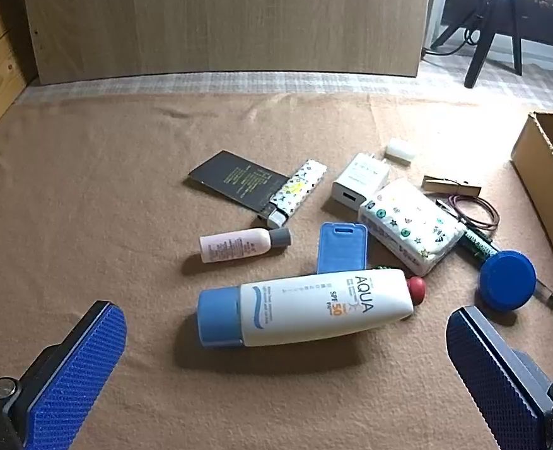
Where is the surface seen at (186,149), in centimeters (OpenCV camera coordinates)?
(-9.2, -7.6, 38.4)

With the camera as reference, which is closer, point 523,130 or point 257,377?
point 257,377

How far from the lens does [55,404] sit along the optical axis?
0.070m

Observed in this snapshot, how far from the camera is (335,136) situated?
0.398 m

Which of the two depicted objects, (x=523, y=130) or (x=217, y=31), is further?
(x=217, y=31)

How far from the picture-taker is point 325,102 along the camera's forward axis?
0.430 m

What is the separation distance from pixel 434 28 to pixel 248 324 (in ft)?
1.749

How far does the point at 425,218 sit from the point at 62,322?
300 millimetres

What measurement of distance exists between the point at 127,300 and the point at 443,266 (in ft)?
0.834

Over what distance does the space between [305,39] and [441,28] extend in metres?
0.259

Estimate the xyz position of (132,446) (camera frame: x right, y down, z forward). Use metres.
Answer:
(-0.095, 0.148, 0.215)

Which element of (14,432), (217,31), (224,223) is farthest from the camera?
(217,31)

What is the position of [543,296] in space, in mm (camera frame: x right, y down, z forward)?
(230, 67, 277)

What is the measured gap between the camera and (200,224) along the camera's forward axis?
0.327 meters

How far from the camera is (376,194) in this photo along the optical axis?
0.312m

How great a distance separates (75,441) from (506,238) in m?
0.389

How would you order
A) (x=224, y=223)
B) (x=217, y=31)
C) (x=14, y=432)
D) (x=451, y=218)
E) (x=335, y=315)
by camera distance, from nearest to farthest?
(x=14, y=432) → (x=335, y=315) → (x=451, y=218) → (x=224, y=223) → (x=217, y=31)

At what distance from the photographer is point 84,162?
37.3 centimetres

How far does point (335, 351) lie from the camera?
260 millimetres

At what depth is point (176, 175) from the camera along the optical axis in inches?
14.25

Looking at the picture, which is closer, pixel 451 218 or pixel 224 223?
pixel 451 218

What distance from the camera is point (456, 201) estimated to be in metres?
0.342

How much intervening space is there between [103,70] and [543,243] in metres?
0.573
